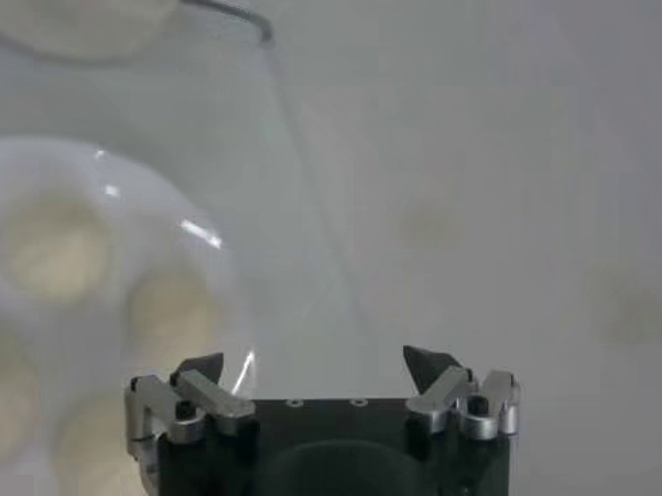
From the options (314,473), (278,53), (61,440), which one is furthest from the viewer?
(278,53)

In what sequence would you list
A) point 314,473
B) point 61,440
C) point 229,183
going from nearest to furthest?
1. point 314,473
2. point 61,440
3. point 229,183

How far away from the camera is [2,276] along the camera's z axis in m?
0.303

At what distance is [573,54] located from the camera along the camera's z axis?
1.585 ft

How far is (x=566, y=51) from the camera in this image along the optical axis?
486mm

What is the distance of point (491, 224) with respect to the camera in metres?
0.535

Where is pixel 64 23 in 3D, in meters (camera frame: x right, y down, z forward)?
(-0.211, -0.177, 0.335)

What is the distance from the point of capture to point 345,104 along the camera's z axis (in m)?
0.535

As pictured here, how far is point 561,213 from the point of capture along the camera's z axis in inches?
19.70

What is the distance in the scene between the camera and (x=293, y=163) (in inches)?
19.98

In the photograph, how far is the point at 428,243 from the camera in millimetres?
571

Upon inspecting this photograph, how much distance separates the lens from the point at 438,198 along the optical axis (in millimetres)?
561

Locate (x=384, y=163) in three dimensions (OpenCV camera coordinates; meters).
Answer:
(0.065, -0.103, 0.554)

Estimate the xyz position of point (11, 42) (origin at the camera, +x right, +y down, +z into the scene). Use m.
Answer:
(-0.246, -0.158, 0.322)

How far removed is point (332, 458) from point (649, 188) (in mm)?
469

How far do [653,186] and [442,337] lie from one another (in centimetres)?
26.9

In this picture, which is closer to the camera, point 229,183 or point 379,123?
point 229,183

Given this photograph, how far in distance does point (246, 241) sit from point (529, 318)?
0.334 metres

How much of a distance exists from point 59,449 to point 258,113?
369mm

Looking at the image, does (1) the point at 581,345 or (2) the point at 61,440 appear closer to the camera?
(2) the point at 61,440

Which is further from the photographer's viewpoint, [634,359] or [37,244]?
[634,359]

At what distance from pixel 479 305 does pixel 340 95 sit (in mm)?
302

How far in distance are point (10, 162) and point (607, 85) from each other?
0.551 metres
